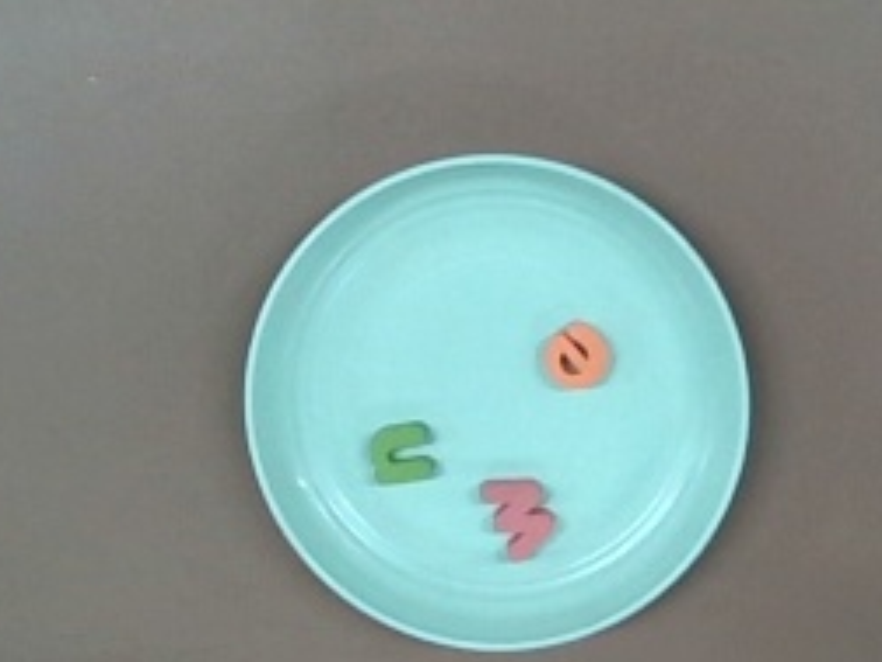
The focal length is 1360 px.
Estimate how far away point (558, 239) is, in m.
0.54
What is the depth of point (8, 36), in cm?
54.0
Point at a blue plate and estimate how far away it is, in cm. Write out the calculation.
Pixel: (411, 323)
Edge pixels: (246, 402), (747, 402)
Size in pixels = 747 − 246 = 501 px
True size ≈ 19.9 cm
Distance = focal length × true size ÷ size in pixels = 1360 × 19.9 ÷ 501 = 54.0 cm
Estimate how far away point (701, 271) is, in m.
0.52
